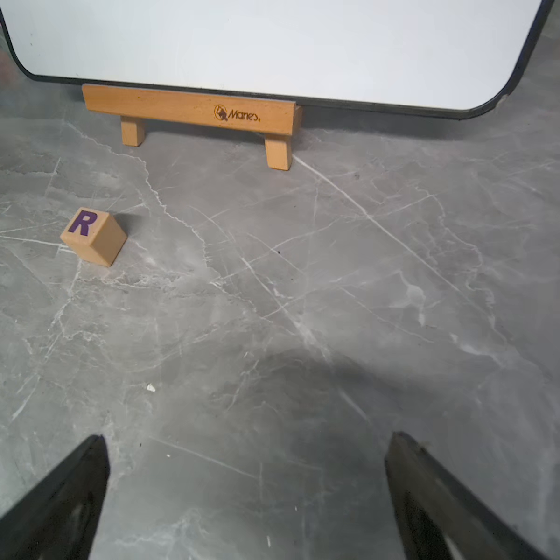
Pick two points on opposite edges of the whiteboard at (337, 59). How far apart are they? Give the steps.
True span ≈ 40.0 cm
Edges: (15, 59), (527, 59)
Span in the image = 527 − 15 = 512 px
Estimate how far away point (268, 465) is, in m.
0.169
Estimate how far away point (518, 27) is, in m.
0.171
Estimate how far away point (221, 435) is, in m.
0.179
